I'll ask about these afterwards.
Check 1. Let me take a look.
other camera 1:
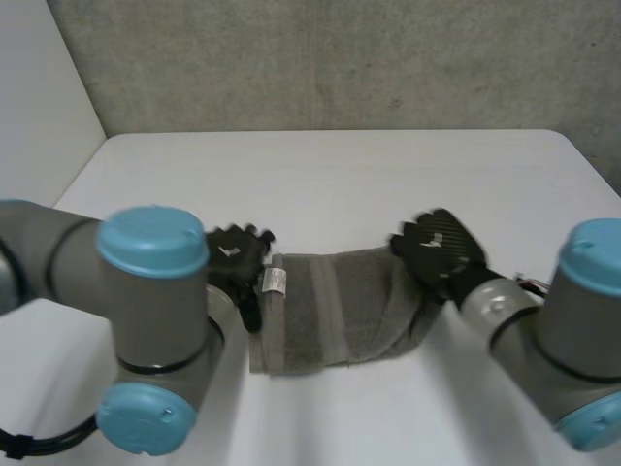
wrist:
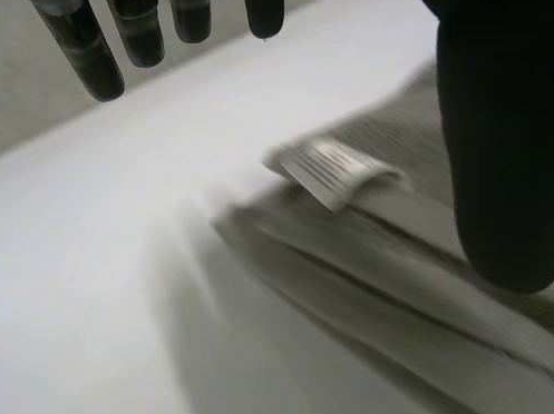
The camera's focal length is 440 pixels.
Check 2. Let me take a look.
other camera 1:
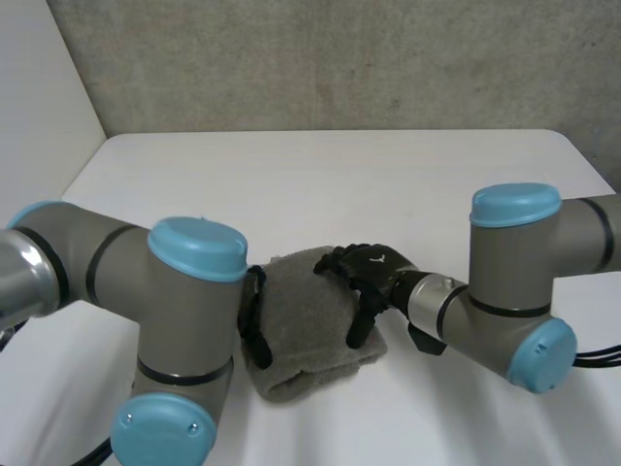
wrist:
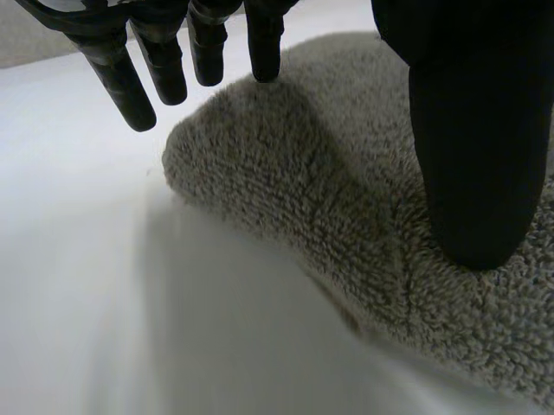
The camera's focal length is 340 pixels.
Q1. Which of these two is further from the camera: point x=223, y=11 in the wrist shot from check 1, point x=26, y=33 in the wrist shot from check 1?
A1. Point x=223, y=11 in the wrist shot from check 1.

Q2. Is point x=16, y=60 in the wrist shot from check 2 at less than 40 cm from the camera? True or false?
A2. False.

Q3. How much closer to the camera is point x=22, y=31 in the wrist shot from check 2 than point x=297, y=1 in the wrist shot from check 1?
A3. 13.8 cm.

